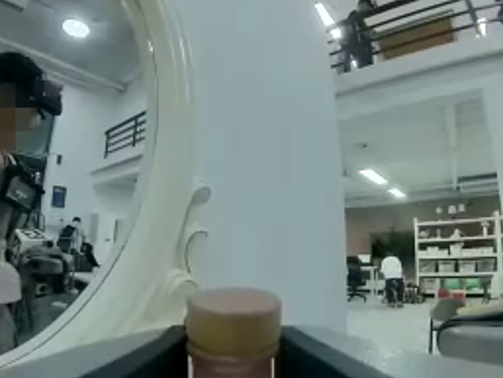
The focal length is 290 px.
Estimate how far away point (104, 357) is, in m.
0.080
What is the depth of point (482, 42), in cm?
214.4
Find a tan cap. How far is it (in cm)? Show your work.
Location: (233, 324)
Endpoints: (186, 324), (280, 324)
Apparent size = 280 - 186 = 94 px
Physical size ≈ 3.4 cm
Distance from the camera = focal length · physical size / apparent size = 290 · 3.4 / 94 = 10.5 cm
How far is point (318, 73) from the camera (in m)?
1.010
